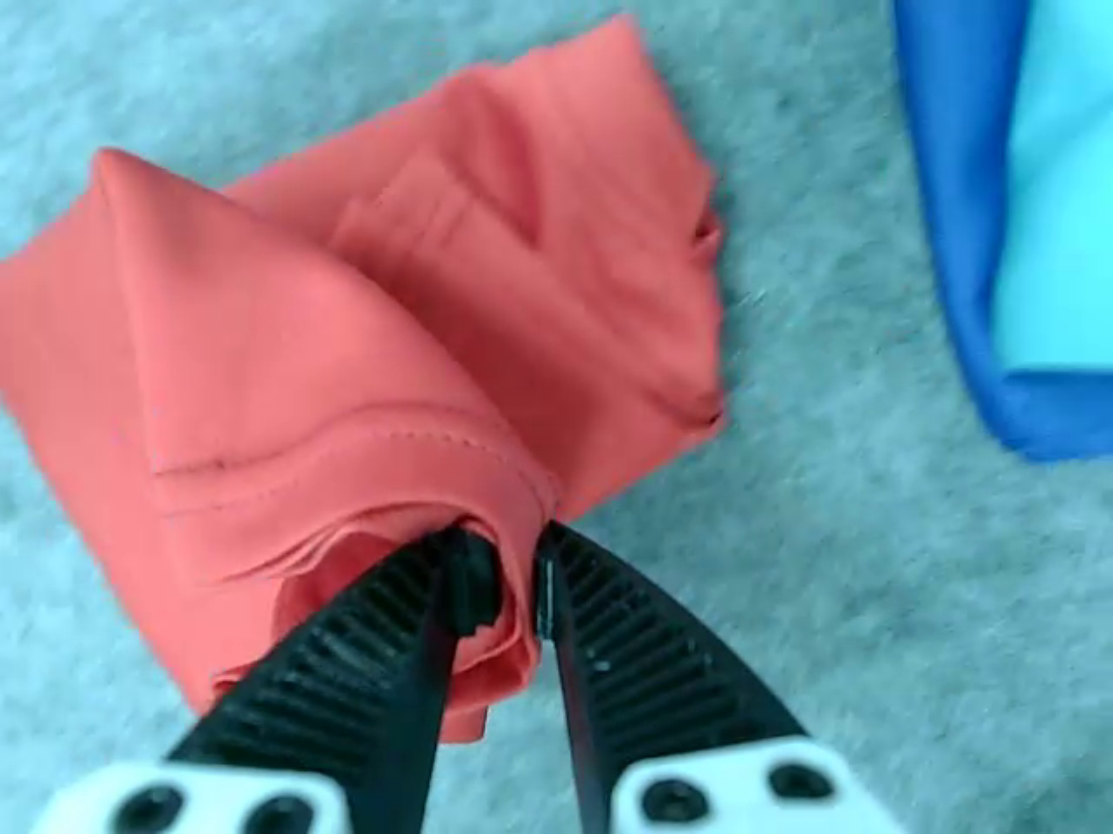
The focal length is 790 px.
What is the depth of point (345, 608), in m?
0.104
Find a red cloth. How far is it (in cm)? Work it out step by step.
Pixel: (442, 320)
Edge pixels: (64, 502), (717, 334)
Apparent size = √((717 − 64)² + (502 − 334)²) = 674 px
Physical size ≈ 16.6 cm
Distance = focal length × physical size / apparent size = 790 × 16.6 / 674 = 19.5 cm
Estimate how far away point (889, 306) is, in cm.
21.5
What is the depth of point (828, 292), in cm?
21.4
